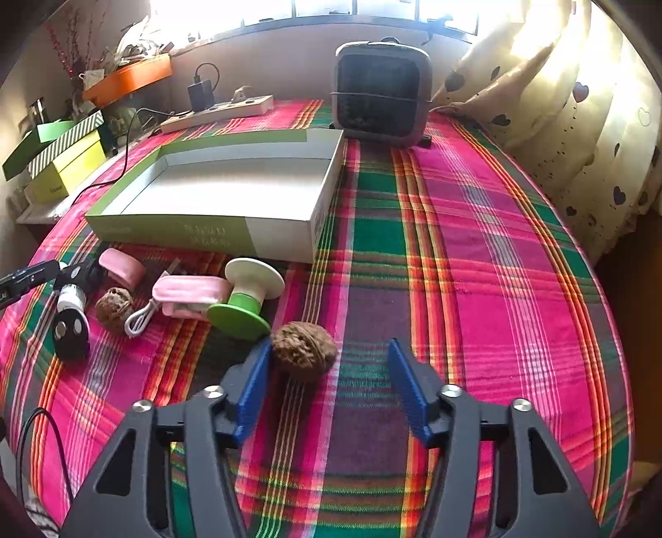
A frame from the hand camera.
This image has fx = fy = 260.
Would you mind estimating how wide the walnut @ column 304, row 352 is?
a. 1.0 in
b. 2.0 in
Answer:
a
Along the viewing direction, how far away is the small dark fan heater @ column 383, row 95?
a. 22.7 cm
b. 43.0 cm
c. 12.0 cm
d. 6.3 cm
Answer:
a
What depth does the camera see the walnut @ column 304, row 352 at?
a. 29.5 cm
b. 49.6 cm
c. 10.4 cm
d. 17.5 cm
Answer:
c
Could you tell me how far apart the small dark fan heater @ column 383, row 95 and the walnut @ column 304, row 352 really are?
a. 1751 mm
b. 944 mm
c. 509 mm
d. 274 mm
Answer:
d
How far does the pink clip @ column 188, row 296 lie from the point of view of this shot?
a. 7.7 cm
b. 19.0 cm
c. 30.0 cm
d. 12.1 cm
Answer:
d
